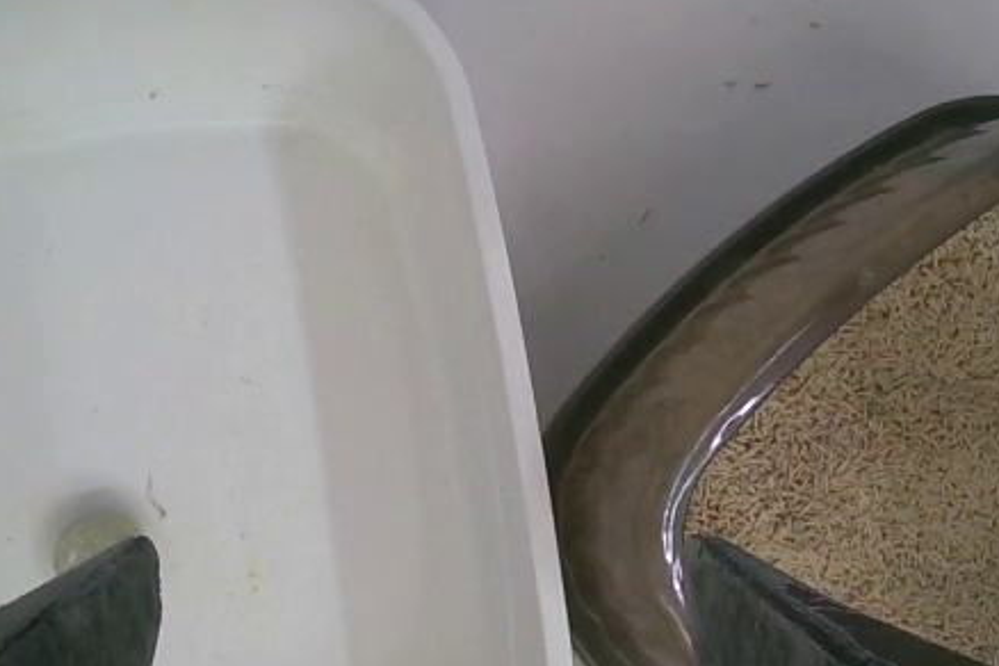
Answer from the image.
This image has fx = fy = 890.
Please say whether the plain white tray seen at [131, 231] lies to the right of the robot's hand. (Y/N)
N

Robot, how far forward along the gripper's pointing direction is the plain white tray seen at [131, 231] from your fingertips?
That'd be 212 millimeters.

